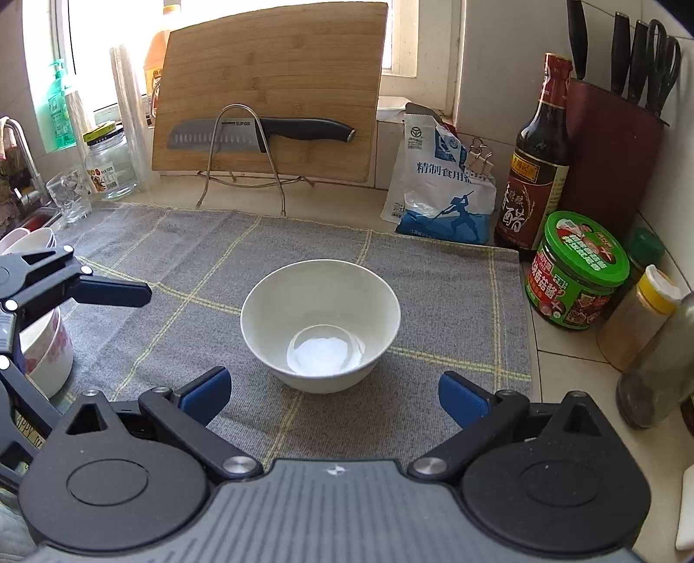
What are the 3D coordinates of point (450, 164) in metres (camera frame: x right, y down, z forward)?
(0.138, -0.159, 0.347)

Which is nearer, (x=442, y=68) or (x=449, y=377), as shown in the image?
(x=449, y=377)

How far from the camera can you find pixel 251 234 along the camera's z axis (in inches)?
15.16

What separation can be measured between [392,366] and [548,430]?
0.189 m

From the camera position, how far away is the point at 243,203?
442 mm

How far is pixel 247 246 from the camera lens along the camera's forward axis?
0.365 metres

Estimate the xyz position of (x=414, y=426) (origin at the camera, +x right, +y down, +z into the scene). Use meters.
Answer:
(0.055, 0.091, 0.210)

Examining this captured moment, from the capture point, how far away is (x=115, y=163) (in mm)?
469

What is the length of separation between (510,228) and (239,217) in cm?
34.3

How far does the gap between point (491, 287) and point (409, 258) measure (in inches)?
3.73

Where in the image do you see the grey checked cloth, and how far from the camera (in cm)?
(434, 277), 32.1 cm

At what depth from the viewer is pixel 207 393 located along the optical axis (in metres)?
0.112

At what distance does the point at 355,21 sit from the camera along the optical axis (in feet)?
0.959

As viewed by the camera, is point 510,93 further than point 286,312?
Yes

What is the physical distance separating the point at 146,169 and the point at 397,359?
556 mm

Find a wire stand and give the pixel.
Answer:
(241,156)

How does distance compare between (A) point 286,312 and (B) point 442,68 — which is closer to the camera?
(A) point 286,312

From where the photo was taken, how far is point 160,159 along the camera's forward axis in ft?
1.424

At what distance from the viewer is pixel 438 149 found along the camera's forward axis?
349mm
